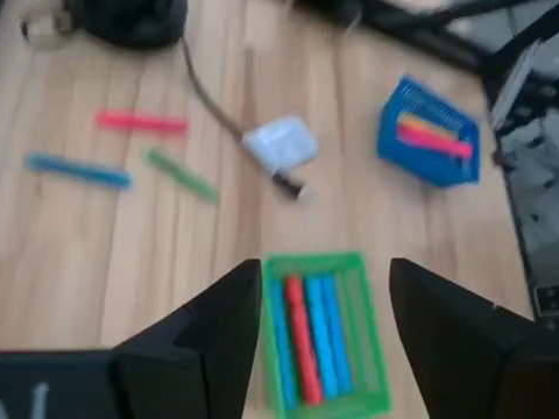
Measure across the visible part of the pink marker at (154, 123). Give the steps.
Physical size ≈ 8.7 cm
Endpoints: (97, 118), (187, 127)
Size in pixels = √((187 - 97)² + (127 - 118)²) = 90 px
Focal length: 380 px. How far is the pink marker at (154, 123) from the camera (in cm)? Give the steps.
Distance from the camera = focal length × physical size / size in pixels = 380 × 8.7 / 90 = 36.7 cm
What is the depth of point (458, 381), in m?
0.071
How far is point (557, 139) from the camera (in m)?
2.336
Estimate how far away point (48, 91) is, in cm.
35.7
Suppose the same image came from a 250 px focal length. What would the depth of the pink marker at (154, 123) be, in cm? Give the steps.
Distance from the camera = focal length × physical size / size in pixels = 250 × 8.7 / 90 = 24.2 cm
